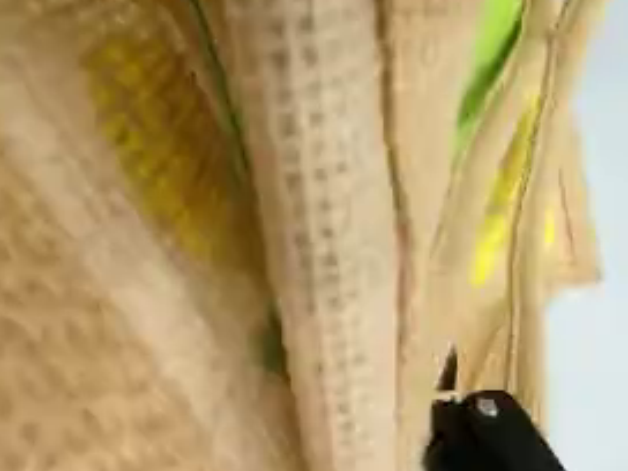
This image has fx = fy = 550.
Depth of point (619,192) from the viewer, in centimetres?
133 centimetres.
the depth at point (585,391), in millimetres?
1546 millimetres.
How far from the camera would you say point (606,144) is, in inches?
50 inches.
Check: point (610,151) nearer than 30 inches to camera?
No.
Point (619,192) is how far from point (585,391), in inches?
23 inches.
